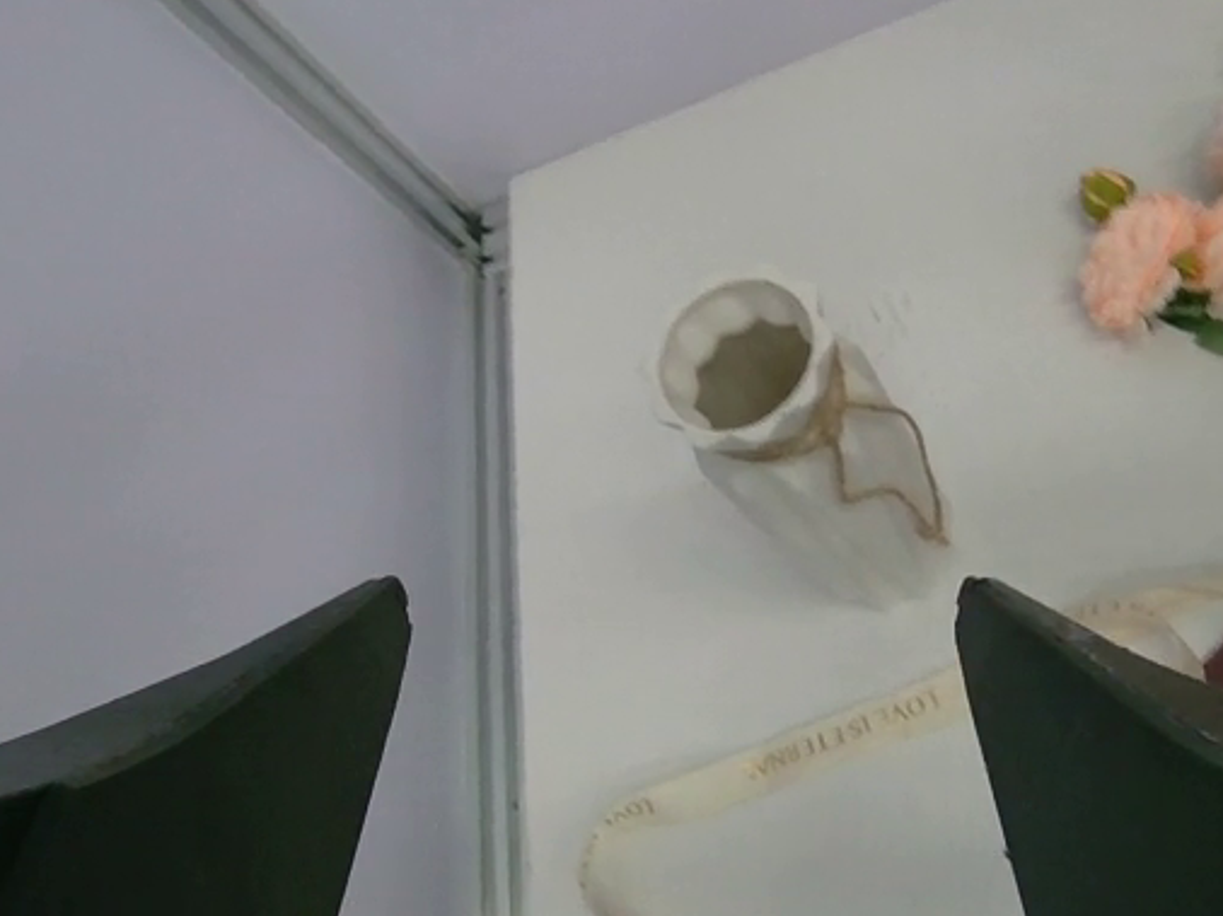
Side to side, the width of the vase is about 71 millimetres.
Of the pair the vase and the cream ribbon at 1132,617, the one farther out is the cream ribbon.
